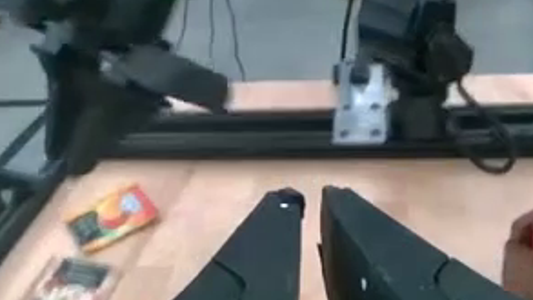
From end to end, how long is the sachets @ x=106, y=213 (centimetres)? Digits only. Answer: 7.5
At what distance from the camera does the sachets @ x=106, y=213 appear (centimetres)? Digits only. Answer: 55.3
